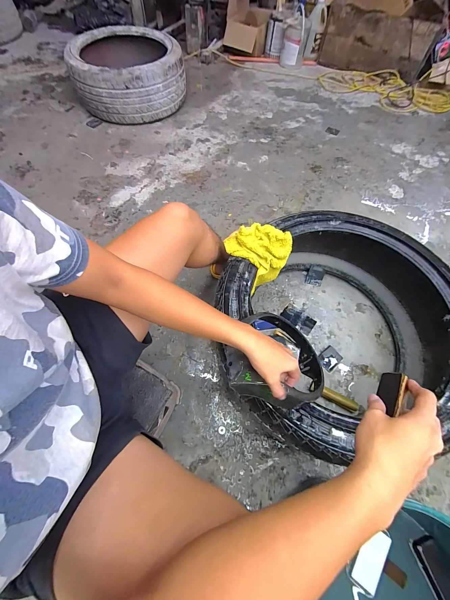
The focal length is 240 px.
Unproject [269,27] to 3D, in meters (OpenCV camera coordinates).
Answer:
(0.316, -1.929, 1.694)

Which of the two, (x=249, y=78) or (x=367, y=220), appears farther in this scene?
(x=249, y=78)

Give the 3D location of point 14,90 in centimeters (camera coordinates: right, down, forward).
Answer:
(-130.0, -129.5, 147.8)

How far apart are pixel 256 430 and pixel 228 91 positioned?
2.006 metres

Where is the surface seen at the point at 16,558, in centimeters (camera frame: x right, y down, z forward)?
(-14.4, 17.9, 16.6)

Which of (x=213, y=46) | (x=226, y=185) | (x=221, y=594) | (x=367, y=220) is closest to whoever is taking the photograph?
(x=221, y=594)

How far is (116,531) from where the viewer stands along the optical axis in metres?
0.256

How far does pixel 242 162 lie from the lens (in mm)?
1230

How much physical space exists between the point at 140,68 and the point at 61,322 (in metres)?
1.434

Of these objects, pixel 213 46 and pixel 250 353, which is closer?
pixel 250 353

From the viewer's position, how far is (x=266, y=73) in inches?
67.28

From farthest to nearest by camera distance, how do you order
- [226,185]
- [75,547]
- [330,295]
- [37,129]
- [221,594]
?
[37,129] > [226,185] > [330,295] > [75,547] > [221,594]

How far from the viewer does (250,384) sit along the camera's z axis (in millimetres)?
438

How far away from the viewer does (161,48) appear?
1394 mm

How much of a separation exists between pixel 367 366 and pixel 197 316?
0.688 metres

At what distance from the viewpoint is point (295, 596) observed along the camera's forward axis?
179 mm

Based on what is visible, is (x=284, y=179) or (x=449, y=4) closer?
(x=284, y=179)

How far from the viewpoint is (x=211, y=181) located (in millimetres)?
1158

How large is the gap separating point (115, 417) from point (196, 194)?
3.254 ft

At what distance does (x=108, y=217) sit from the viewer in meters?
1.020

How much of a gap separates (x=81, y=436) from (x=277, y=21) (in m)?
2.506

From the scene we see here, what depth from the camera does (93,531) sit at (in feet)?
0.847

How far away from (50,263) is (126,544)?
11.89 inches
